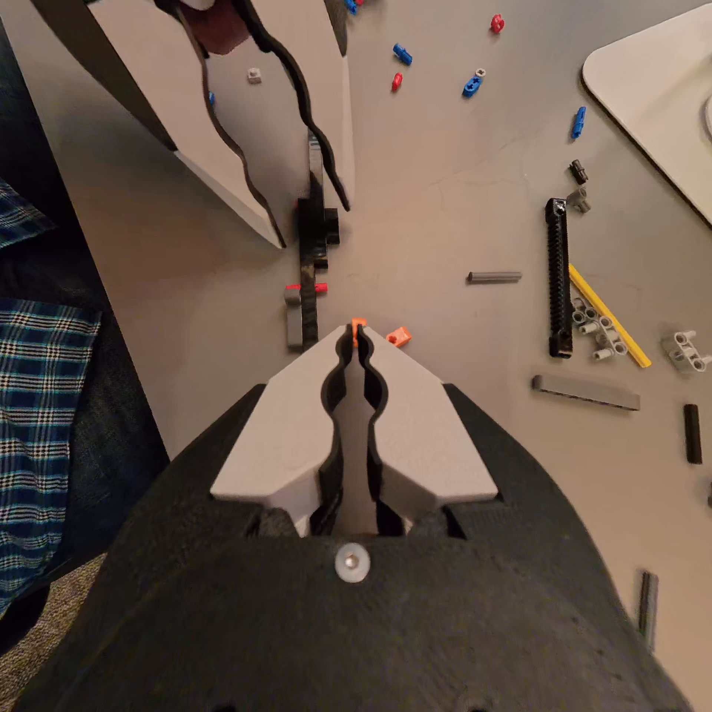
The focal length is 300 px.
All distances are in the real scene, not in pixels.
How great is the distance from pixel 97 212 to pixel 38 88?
11.1 cm

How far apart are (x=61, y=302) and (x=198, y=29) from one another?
0.19 metres

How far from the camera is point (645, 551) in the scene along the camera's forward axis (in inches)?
5.80

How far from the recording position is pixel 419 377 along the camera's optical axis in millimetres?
98

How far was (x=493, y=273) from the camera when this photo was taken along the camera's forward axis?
175mm

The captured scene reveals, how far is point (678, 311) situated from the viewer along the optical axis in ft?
0.59

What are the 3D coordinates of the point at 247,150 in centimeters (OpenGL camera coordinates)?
(-7.1, 13.5, -19.6)

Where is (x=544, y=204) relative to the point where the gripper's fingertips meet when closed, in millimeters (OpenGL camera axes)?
(122, 84, -42)

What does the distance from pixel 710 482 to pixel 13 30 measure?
525 mm

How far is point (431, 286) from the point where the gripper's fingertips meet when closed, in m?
0.06

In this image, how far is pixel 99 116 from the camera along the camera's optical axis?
0.650ft

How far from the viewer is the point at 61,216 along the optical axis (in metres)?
0.27

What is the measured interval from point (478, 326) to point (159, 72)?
0.584 feet

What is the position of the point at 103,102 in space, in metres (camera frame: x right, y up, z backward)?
(-0.170, 0.170, -0.201)

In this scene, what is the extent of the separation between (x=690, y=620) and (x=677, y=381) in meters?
0.12

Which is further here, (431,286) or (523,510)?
(431,286)

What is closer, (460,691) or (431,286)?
(460,691)

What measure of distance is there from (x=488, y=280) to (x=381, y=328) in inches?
2.84

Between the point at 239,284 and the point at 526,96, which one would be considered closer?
the point at 239,284

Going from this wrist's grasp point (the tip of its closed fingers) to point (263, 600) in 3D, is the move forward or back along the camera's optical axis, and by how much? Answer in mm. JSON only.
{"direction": "back", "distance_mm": 107}

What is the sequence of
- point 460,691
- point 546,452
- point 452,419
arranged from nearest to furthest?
point 460,691 < point 452,419 < point 546,452

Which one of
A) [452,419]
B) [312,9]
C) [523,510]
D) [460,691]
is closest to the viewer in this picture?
[460,691]

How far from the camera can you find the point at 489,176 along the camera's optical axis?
0.650 ft

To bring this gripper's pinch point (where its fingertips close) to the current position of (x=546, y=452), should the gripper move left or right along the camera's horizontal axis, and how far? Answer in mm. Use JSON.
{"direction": "right", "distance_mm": 100}

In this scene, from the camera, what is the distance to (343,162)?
0.489ft

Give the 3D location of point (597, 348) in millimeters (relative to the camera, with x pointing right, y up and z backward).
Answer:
(139, 5, -172)

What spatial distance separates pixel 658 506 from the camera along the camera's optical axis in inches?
6.01
